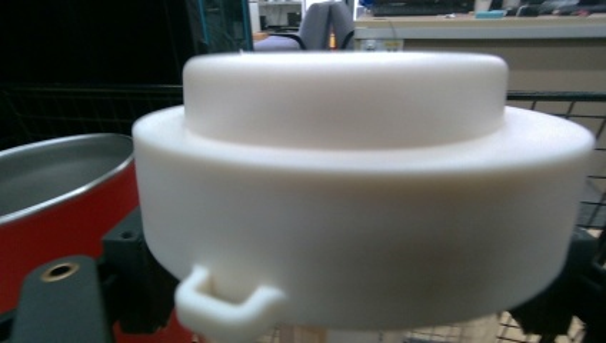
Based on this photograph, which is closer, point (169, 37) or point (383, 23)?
point (169, 37)

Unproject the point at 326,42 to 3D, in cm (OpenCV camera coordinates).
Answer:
(25.5, -135.0, 323.9)

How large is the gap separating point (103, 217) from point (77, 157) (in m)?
0.071

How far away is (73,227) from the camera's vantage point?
107 millimetres

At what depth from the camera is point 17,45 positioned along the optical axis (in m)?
0.978

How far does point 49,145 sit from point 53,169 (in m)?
0.013

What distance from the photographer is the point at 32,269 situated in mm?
104

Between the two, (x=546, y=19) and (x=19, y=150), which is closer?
(x=19, y=150)

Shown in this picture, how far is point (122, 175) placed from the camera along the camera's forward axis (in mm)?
120

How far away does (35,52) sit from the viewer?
1024 mm

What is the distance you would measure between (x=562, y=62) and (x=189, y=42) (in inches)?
56.02

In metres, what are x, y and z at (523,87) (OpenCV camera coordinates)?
(0.899, -0.338, 1.250)

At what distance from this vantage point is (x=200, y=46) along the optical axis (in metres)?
1.235

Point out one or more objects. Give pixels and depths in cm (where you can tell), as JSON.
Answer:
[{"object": "red cup", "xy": [57, 220], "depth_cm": 10.3}, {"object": "lid", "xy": [358, 207]}]

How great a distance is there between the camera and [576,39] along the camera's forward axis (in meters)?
1.137

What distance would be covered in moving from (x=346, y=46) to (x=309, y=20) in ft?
1.638

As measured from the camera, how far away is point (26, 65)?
1005mm

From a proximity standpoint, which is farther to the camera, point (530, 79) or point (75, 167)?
point (530, 79)
